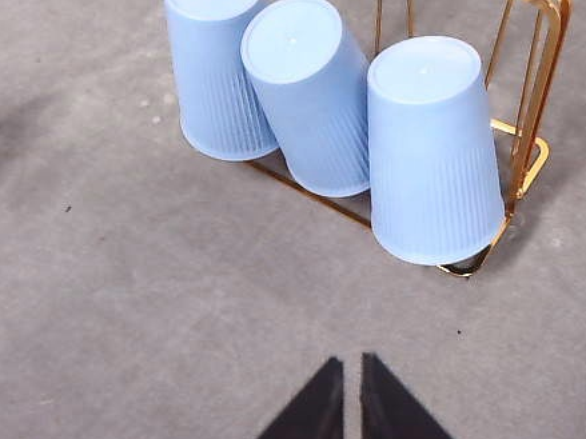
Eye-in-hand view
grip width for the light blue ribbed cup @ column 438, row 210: 6.4 centimeters.
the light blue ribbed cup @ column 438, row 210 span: 12.4 centimeters.
